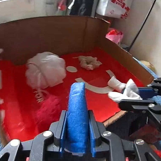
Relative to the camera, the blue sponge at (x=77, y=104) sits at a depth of 11cm.
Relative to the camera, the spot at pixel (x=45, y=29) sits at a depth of 27cm.
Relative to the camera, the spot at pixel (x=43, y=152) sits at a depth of 6cm.
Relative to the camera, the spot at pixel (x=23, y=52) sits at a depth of 27cm.
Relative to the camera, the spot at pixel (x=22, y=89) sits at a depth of 23cm.
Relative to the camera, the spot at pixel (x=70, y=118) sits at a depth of 10cm.
